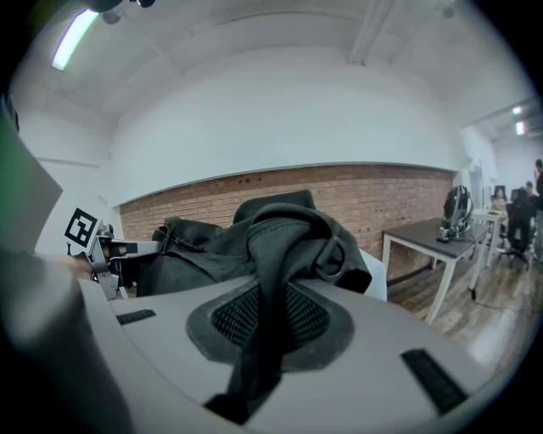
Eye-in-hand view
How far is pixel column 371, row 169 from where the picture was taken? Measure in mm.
Pixel column 371, row 169 appears at a camera distance of 1049 mm.

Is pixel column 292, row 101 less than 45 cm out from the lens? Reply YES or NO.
NO

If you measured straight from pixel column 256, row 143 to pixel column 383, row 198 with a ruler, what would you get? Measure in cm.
Pixel column 256, row 143 and pixel column 383, row 198 are 133.6 cm apart.

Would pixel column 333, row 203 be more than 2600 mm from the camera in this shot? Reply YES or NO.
NO

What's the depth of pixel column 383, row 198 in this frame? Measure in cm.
Pixel column 383, row 198 has a depth from the camera of 106.3 cm.

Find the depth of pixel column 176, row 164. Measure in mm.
The camera is separated from pixel column 176, row 164 by 1040 mm.

